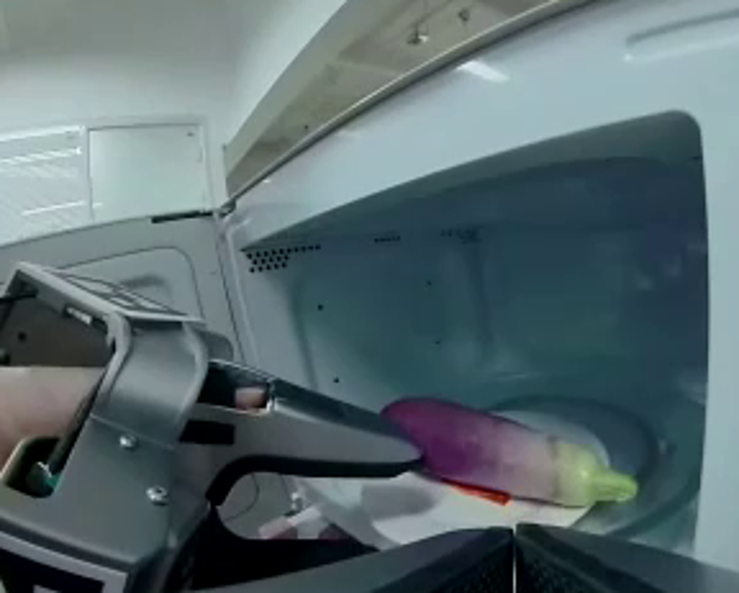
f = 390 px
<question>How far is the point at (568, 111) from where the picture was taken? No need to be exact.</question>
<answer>8 cm</answer>
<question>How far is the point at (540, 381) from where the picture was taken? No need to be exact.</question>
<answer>37 cm</answer>
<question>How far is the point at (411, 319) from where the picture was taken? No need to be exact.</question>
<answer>39 cm</answer>
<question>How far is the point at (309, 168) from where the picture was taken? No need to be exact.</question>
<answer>18 cm</answer>
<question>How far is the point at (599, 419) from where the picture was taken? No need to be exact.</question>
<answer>25 cm</answer>
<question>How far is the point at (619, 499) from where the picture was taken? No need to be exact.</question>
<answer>17 cm</answer>
